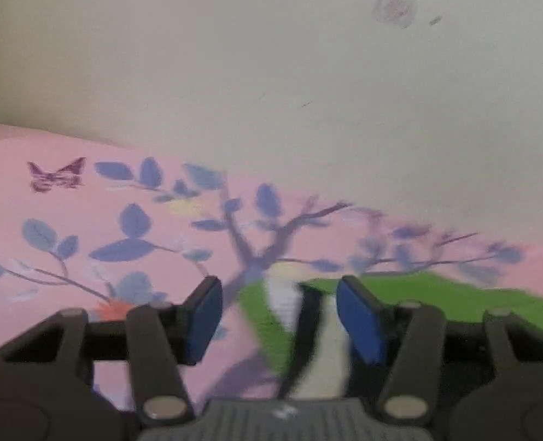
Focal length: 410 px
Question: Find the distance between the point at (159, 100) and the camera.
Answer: About 41.0 cm.

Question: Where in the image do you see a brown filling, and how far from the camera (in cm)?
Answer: I can't find the brown filling in this picture.

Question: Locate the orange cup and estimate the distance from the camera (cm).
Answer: This photo doesn't show any orange cup.

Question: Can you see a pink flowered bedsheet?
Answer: Yes.

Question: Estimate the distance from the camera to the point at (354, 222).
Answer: About 44.2 cm.

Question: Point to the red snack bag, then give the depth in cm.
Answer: I don't see any red snack bag in this image.

